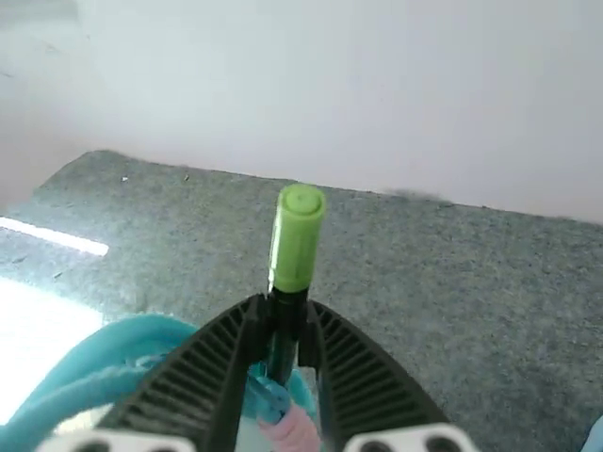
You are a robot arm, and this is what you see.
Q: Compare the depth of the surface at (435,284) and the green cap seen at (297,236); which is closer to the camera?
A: Going with the green cap seen at (297,236).
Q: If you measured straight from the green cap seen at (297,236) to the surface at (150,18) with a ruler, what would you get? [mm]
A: It's about 457 mm.
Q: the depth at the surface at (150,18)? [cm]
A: It's roughly 45.9 cm from the lens.
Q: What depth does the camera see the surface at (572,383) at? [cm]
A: Depth: 29.8 cm.
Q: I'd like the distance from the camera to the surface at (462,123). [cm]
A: I'd say 40.5 cm.
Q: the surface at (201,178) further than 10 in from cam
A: Yes
